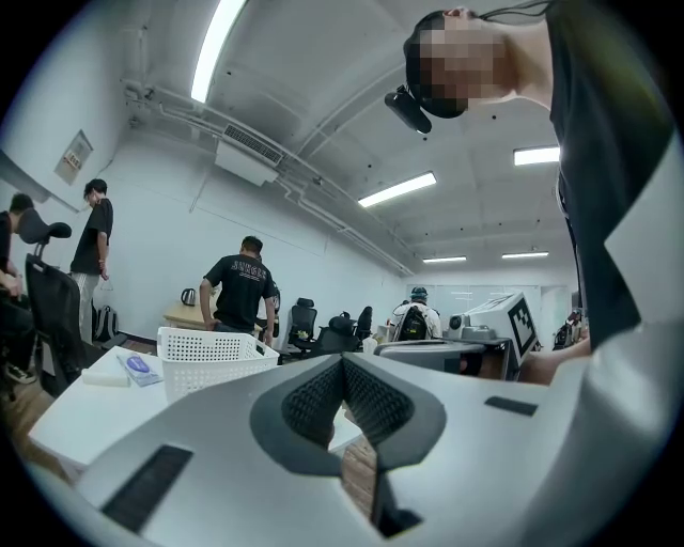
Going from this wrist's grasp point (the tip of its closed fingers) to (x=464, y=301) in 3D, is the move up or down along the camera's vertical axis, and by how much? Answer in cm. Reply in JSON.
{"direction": "down", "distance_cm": 82.4}

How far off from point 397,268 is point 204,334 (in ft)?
20.201

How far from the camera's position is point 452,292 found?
15.475 feet

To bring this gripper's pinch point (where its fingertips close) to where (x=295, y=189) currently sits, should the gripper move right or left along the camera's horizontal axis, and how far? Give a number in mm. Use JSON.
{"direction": "left", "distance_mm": 774}

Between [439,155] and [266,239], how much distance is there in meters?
3.348

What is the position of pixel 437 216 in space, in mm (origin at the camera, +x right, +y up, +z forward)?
(2534, 1526, 3751)

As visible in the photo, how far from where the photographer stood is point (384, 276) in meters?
5.328

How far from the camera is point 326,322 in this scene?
3.635 meters

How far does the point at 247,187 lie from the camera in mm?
2455

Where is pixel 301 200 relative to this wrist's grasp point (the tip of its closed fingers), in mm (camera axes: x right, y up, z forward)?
(-678, 1315, 2459)

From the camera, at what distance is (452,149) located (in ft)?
6.135

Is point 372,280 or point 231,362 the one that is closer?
point 231,362

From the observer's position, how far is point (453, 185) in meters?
2.603

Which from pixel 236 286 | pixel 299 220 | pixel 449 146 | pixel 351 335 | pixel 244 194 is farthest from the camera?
pixel 299 220

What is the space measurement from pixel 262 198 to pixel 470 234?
5335 mm

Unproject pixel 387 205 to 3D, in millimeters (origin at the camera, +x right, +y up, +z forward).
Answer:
(1162, 1731, 3805)

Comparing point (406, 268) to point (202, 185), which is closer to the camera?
point (202, 185)

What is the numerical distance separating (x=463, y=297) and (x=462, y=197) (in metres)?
3.171

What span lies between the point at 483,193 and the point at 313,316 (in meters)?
4.370

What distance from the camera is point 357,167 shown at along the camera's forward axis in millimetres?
2734

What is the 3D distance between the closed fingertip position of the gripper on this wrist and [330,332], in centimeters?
174.4

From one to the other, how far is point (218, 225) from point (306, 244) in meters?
1.691

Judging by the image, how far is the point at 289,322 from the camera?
9.979 ft

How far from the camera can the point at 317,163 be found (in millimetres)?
2764

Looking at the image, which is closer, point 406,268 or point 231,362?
point 231,362

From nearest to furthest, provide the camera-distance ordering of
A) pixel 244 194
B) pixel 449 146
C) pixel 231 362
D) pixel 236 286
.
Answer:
pixel 231 362 → pixel 236 286 → pixel 449 146 → pixel 244 194

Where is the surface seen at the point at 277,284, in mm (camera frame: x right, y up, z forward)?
(-1194, -198, 2894)
